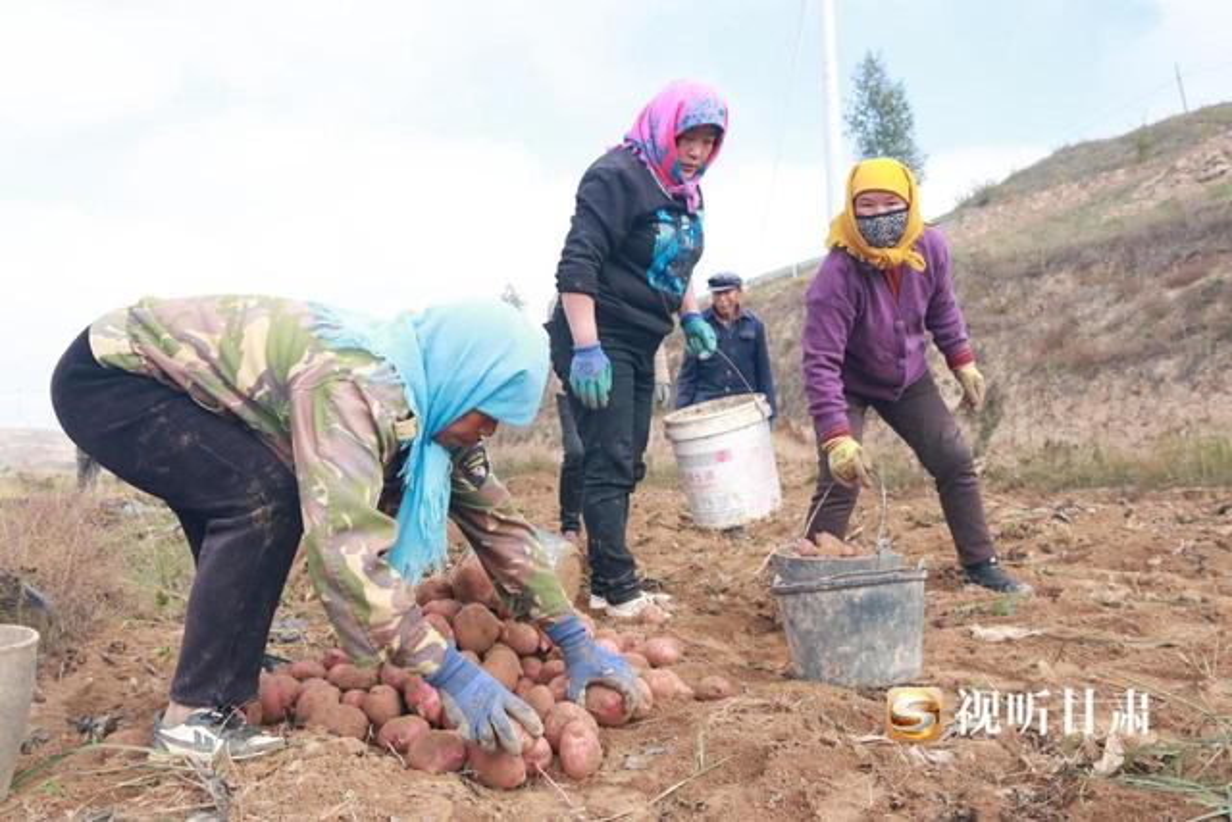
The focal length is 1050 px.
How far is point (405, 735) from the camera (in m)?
2.486
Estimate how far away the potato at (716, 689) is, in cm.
288.7
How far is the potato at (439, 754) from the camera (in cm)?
238.7
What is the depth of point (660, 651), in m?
3.149
